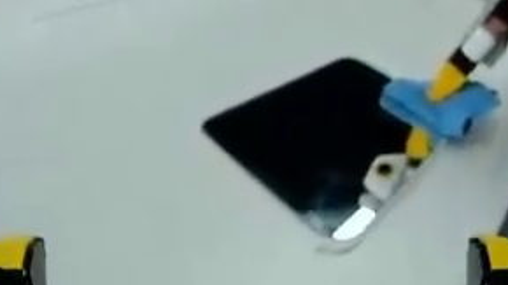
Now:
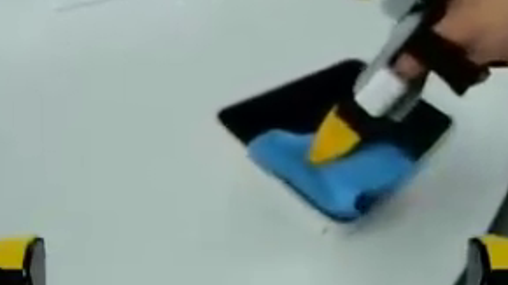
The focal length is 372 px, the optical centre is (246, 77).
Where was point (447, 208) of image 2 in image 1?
[453, 216]
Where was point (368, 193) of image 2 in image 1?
moved
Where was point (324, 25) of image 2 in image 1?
[316, 22]
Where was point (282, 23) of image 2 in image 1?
[272, 22]
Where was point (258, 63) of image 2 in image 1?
[247, 67]
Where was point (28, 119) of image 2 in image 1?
[7, 138]
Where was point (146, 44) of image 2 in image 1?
[129, 51]
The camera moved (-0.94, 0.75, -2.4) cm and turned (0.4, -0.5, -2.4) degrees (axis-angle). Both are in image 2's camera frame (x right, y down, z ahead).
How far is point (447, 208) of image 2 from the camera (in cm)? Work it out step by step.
In image 1: (453, 216)
Lens distortion: too large to triangulate
Depth ~ 28.1 cm
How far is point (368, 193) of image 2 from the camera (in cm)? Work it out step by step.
In image 1: it moved, so can't triangulate
Depth ~ 24.5 cm
